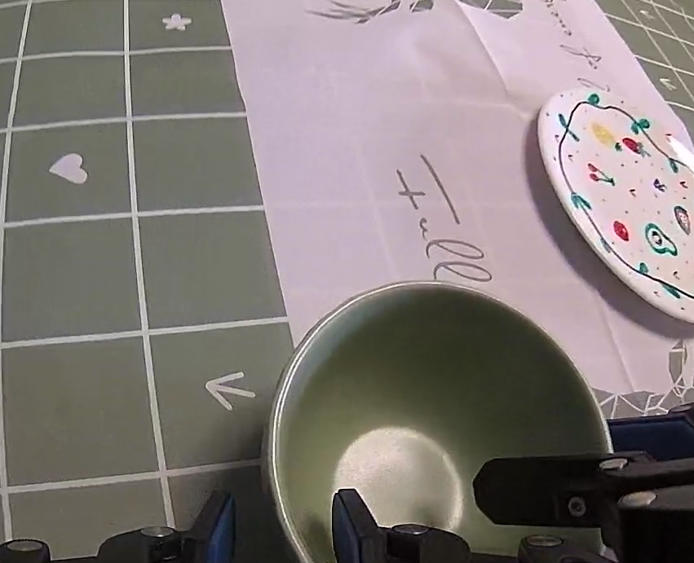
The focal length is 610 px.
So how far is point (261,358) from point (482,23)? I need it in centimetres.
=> 26.0 cm
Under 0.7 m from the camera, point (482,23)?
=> yes
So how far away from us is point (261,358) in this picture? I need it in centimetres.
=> 19.9 cm
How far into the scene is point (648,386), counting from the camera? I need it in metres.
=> 0.243 m
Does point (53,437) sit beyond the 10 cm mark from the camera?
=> yes
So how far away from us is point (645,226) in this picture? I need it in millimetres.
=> 287 mm
